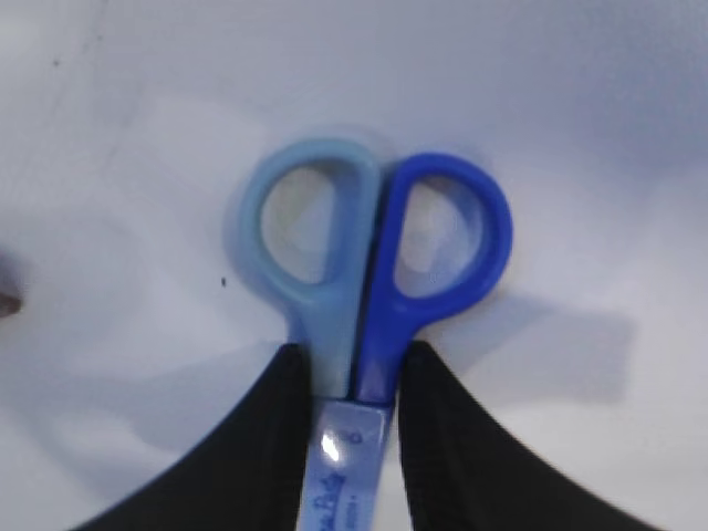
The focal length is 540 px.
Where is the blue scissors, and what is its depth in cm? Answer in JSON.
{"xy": [355, 321], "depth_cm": 11.1}
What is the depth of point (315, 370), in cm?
11.3
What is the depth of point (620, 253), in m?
0.111
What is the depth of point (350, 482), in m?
0.119
